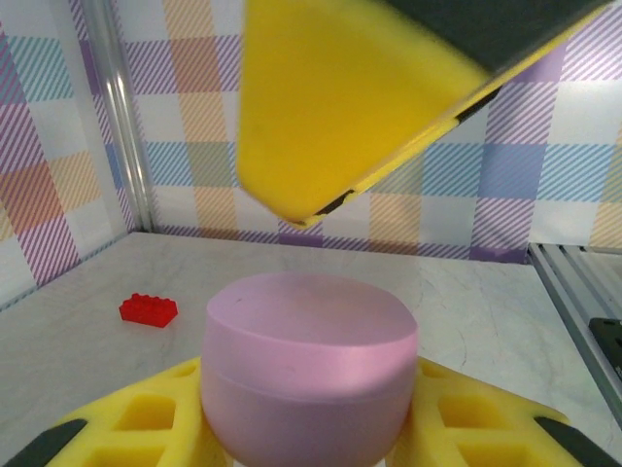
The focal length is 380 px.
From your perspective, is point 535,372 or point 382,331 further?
point 535,372

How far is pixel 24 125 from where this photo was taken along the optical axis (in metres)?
0.56

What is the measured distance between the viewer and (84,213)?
0.67 meters

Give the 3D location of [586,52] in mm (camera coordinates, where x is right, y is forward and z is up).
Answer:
(382, 514, 248)

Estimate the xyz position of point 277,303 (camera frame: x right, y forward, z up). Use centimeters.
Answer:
(-0.5, 7.0, -1.2)

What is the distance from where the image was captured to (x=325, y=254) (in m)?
0.63

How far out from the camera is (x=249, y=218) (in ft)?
2.49

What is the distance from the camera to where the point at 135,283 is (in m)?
0.57

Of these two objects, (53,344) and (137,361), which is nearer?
(137,361)

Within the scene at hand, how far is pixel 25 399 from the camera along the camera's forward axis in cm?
36.9

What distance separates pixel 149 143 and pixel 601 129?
0.76 m

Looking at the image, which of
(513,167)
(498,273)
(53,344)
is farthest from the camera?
(513,167)

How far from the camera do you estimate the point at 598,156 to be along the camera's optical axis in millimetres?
558

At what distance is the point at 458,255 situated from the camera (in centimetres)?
67.2

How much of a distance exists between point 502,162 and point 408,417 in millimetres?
625

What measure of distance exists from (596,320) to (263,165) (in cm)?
51.0

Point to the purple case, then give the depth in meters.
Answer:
(309, 365), 0.053 meters

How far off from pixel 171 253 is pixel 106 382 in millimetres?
295
